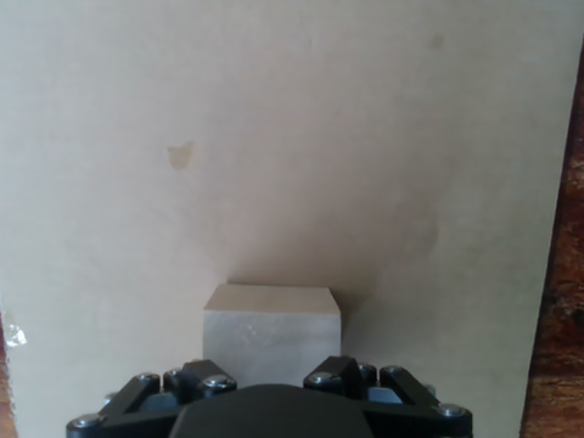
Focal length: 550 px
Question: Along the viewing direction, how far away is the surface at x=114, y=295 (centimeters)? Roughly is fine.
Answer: About 30 centimeters from the camera.

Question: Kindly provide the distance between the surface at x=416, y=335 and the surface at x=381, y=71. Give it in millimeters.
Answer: approx 139 millimeters

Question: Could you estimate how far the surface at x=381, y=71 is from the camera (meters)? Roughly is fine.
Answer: I'd say 0.26 meters.

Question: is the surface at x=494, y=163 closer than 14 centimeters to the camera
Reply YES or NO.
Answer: NO

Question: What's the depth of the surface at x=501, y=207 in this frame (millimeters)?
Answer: 275 millimeters, roughly.

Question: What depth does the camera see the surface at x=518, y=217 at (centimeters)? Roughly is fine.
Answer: Close to 28 centimeters.

